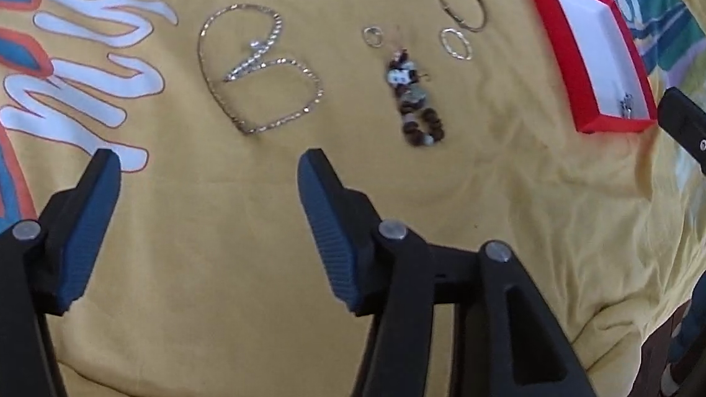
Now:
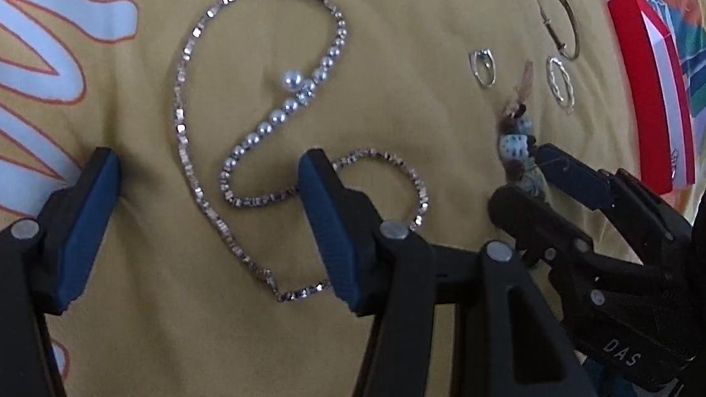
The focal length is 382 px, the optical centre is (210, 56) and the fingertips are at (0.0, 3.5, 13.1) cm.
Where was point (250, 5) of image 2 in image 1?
[230, 16]
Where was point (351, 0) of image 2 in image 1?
[284, 9]
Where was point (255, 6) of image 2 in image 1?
[233, 15]
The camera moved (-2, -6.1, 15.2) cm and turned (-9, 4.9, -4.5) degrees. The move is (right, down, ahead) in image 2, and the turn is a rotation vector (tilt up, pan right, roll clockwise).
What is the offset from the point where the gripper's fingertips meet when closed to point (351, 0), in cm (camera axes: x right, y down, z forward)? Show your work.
Match in image 1: (284, 9)
Lens distortion: small
Without the rotation = (284, 9) rotated by (9, -4.9, 4.5) degrees = (258, -48)
Parallax in x = 258 - 351 = -93 px
Pixels from centre = 258 - 210 = 48 px
Depth = (focal length · move right - pixels from centre · move ahead) / parallax = (382 · (-2) - 48 · 15.2) / (-93) = (-764 - 729.6) / (-93) = -1493.6 / (-93) = 16.1 cm
Right of the camera ≈ 6.2 cm
Down from the camera ≈ -2.5 cm
From the fingertips = (right, down, depth) - fingertips = (6.2, -2.5, 16.1) - (0.0, 3.5, 13.1) = (6.2, -6.0, 3.0) cm
Between the fingers? no
